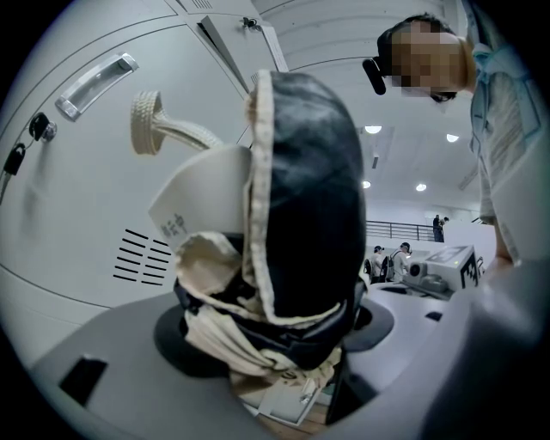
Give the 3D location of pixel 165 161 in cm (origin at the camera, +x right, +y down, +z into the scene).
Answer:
(-13.2, -7.0, 11.8)

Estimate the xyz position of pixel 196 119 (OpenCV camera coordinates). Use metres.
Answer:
(-0.113, -0.142, 0.138)

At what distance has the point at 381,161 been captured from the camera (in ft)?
13.617

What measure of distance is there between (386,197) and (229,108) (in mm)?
8457

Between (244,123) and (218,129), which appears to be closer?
(218,129)

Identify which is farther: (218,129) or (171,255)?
(218,129)

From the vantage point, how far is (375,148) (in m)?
3.774

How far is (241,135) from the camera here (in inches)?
8.58

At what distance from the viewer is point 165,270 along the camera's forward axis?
0.129 m

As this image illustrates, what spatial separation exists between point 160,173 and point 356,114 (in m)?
1.636

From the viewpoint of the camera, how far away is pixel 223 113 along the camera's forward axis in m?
0.174

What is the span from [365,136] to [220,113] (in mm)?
5402

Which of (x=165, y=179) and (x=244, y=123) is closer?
(x=165, y=179)

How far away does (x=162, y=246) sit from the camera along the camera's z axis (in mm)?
127

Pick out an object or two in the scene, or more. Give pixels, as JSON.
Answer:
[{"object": "cream cord", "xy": [153, 123]}, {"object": "railing", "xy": [412, 230]}, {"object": "white tag", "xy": [175, 226]}]

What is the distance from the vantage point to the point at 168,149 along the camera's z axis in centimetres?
11.7

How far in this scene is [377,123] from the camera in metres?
0.942

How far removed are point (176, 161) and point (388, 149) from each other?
19.963 feet
